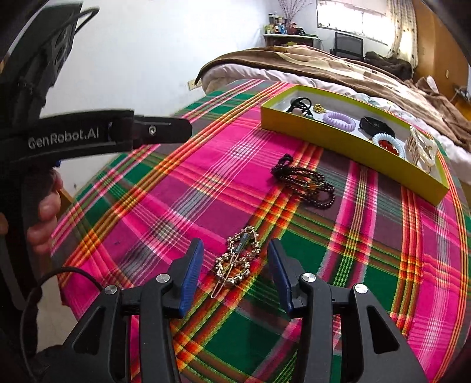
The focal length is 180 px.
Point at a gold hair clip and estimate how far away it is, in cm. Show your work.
Position in the image: (235, 261)
Endpoints: (219, 256), (250, 270)
Size in pixels = sqrt((250 - 219)^2 + (270 - 256)^2) = 34 px
Actual size ≈ 2.5 cm
Distance from the camera = focal length * actual size / size in pixels = 180 * 2.5 / 34 = 13.2 cm
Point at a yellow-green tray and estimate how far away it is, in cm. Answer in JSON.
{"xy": [347, 147], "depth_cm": 17.5}
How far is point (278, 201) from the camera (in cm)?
15.8
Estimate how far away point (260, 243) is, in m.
0.134
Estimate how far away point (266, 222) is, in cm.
14.5
